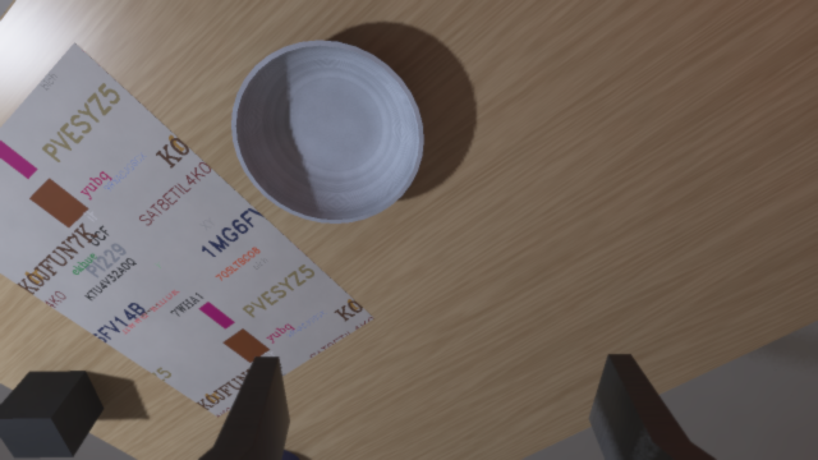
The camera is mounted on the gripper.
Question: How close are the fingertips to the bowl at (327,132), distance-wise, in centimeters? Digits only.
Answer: 26.3

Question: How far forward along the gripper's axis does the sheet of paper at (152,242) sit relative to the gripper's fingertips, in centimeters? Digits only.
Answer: 25.9

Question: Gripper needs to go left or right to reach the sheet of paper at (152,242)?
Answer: left

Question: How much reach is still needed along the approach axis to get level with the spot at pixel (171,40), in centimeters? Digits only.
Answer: 25.9

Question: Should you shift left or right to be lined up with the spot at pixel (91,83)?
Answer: left

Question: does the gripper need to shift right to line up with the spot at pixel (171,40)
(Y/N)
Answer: N.

